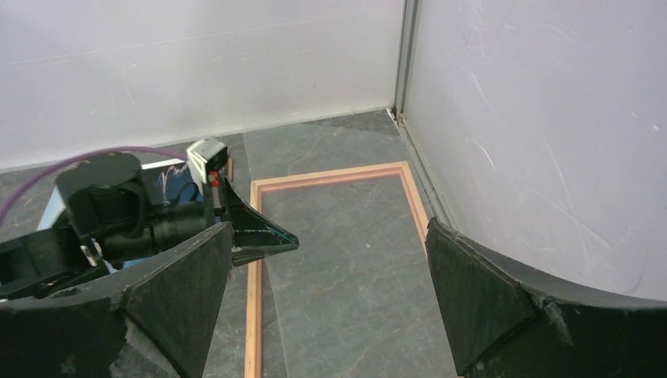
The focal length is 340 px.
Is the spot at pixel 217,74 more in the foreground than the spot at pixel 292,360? No.
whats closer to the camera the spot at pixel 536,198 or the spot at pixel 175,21 The spot at pixel 536,198.
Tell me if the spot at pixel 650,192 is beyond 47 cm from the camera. No.
